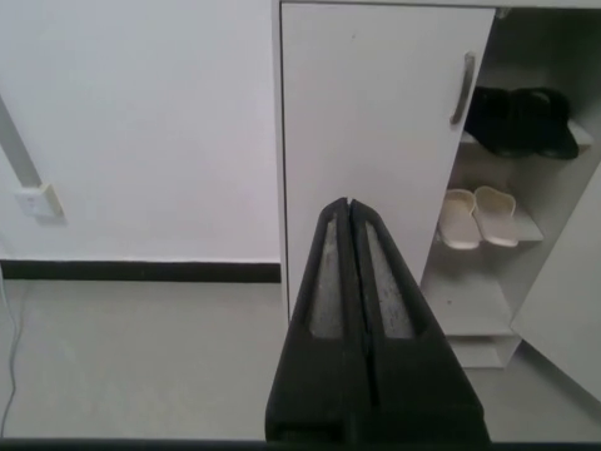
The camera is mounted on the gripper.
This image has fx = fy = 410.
is pixel (455, 291) closer than 43cm to the camera
Format: JSON
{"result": false}
is pixel (487, 333) closer than 200cm to the camera
Format: JSON
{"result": true}
is pixel (238, 279) closer than 200cm to the camera
Format: JSON
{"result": true}
is pixel (564, 420) closer than 60cm to the camera
Format: JSON
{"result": false}
is pixel (71, 367) closer than 200cm to the camera
Format: JSON
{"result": true}
